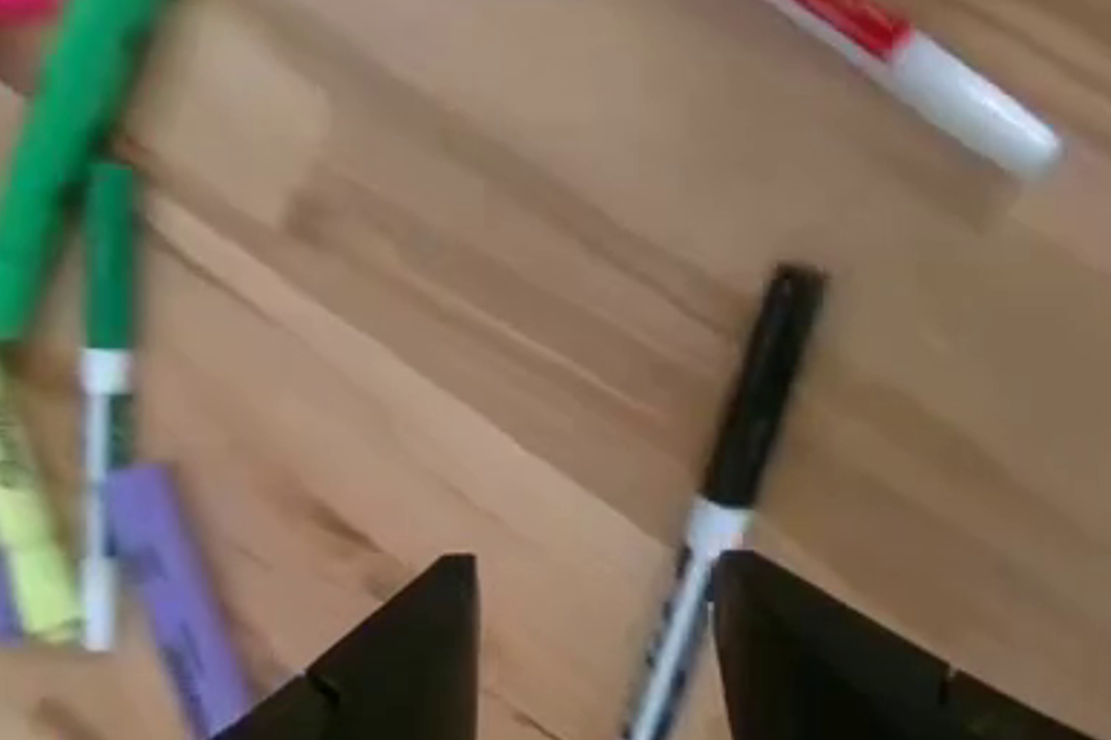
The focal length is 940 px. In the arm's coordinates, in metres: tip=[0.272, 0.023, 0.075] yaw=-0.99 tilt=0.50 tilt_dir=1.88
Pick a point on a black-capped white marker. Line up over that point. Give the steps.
Black-capped white marker: pixel (709, 528)
Where the gripper would land: (770, 441)
Gap right in the picture ≈ -0.010 m
Gap up in the picture ≈ -0.019 m
Picture right, in the arm's axes = (cos(yaw), sin(yaw)) = (cos(-0.99), sin(-0.99)) = (0.549, -0.836)
Picture up, in the arm's axes = (-sin(yaw), cos(yaw)) = (0.836, 0.549)
Move = gap right × picture right + gap up × picture up = -0.010 × (0.549, -0.836) + (-0.019) × (0.836, 0.549) = (-0.021, -0.002) m
Goal = tip + move = (0.272, 0.023) + (-0.021, -0.002) = (0.251, 0.021) m
Distance to move = √((-0.021)² + (-0.002)²) = 0.021 m
Lined up before moving (within 0.02 m)? 0.021 ≥ 0.02, so no
